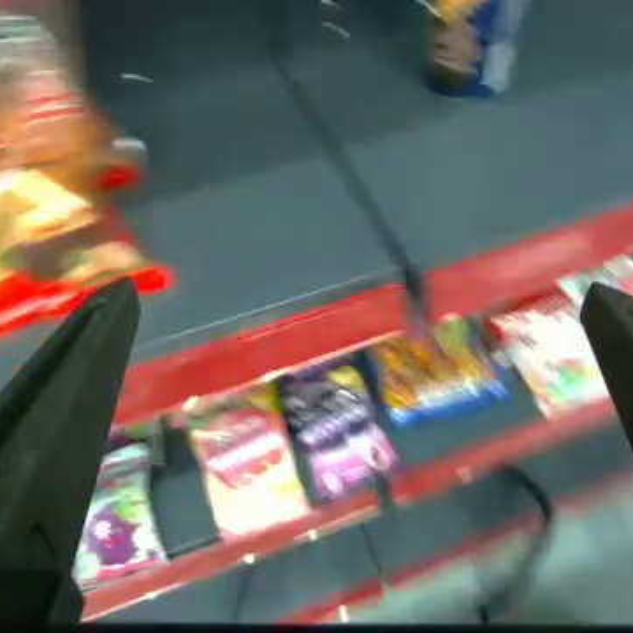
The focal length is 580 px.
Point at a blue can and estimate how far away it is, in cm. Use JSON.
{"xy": [475, 27], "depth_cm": 43.9}
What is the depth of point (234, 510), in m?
0.708
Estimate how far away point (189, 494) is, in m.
0.733
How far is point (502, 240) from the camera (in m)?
0.398
